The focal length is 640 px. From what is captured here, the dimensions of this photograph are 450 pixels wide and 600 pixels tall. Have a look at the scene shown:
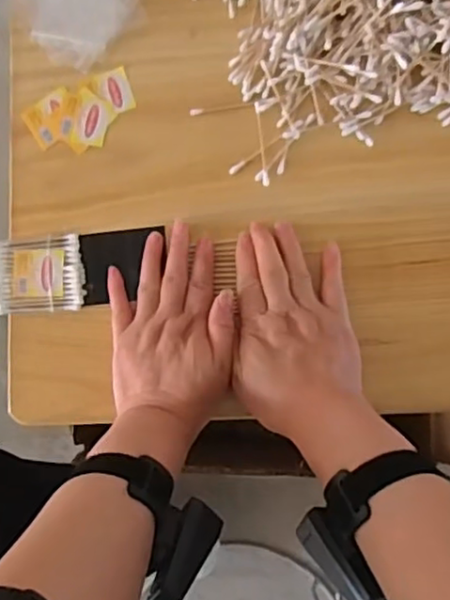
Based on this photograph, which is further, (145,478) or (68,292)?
(68,292)

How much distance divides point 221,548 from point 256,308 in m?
0.574

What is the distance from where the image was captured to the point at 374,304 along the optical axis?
0.519m

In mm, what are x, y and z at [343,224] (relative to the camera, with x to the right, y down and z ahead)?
(95, -61, 528)

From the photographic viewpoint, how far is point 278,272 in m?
0.501

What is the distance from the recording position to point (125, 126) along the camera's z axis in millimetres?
544

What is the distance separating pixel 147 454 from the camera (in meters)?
0.414

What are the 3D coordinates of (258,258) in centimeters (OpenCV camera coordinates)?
(2.6, -3.3, 50.7)

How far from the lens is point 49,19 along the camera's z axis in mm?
550

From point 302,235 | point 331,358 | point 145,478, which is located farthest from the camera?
point 302,235

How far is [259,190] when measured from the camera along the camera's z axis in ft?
1.735

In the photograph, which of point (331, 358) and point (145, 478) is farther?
point (331, 358)

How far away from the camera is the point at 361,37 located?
1.695ft

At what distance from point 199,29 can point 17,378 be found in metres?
0.335

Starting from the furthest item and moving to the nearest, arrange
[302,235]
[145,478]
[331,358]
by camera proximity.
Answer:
[302,235] > [331,358] > [145,478]

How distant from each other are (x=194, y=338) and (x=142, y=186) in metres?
0.143

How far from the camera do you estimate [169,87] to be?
1.796 ft

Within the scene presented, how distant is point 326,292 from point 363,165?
0.368 feet

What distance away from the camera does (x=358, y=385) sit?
19.14 inches

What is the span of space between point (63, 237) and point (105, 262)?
0.042 metres

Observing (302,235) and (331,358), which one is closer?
(331,358)

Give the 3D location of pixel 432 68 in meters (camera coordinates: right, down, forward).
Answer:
(0.162, -0.181, 0.515)

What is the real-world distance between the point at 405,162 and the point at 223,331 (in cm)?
20.7
